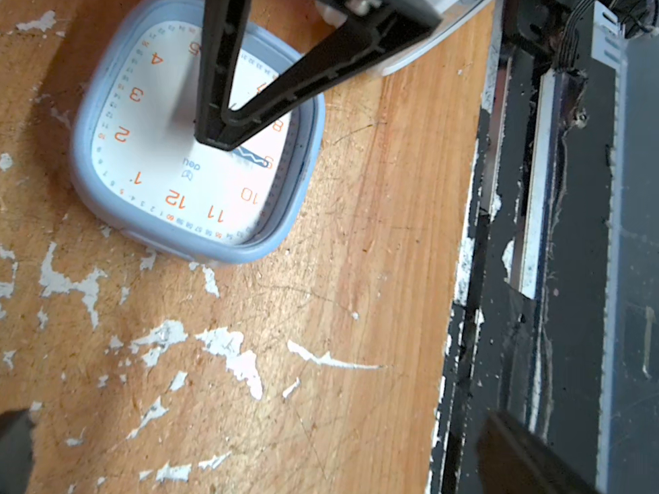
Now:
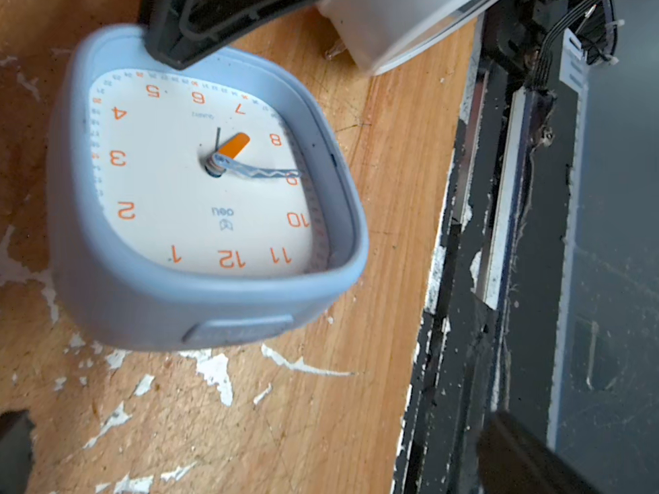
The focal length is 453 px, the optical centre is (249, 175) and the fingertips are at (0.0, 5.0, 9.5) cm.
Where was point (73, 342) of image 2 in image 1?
[112, 343]
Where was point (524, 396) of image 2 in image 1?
[570, 386]
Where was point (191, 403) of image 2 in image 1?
[223, 397]
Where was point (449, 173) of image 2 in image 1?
[473, 163]
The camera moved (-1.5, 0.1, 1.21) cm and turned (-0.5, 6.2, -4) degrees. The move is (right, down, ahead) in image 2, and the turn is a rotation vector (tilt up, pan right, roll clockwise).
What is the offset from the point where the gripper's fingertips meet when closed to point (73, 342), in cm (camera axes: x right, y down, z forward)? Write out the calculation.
Match in image 1: (112, 343)
Lens distortion: small
Corrected for the turn = (112, 343) rotated by (0.5, -6.2, 4) degrees = (45, 333)
Disparity in x = 45 - 73 = -28 px
Pixels from centre = 45 - 249 = -204 px
Depth = (focal length * move right - pixels from centre * move ahead) / disparity = (453 * (-1.5) - (-204) * 1.21) / (-28) = (-679.5 - (-246.84)) / (-28) = -432.66 / (-28) = 15.5 cm
Right of the camera ~ -6.0 cm
Down from the camera ~ 5.3 cm
Offset = (right, down, depth) - fingertips = (-6.0, 5.3, 15.5) - (0.0, 5.0, 9.5) = (-6.0, 0.3, 6.0) cm
Is that point where the fingertips would close? no
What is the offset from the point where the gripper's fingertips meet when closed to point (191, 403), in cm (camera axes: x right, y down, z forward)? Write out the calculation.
Match in image 1: (223, 397)
Lens distortion: small
Corrected for the turn = (223, 397) rotated by (0.5, -6.2, 4) degrees = (158, 391)
Disparity in x = 158 - 191 = -33 px
Pixels from centre = 158 - 249 = -91 px
Depth = (focal length * move right - pixels from centre * move ahead) / disparity = (453 * (-1.5) - (-91) * 1.21) / (-33) = (-679.5 - (-110.11)) / (-33) = -569.39 / (-33) = 17.3 cm
Right of the camera ~ -2.2 cm
Down from the camera ~ 8.2 cm
Offset = (right, down, depth) - fingertips = (-2.2, 8.2, 17.3) - (0.0, 5.0, 9.5) = (-2.2, 3.2, 7.8) cm
Is that point where the fingertips would close? no
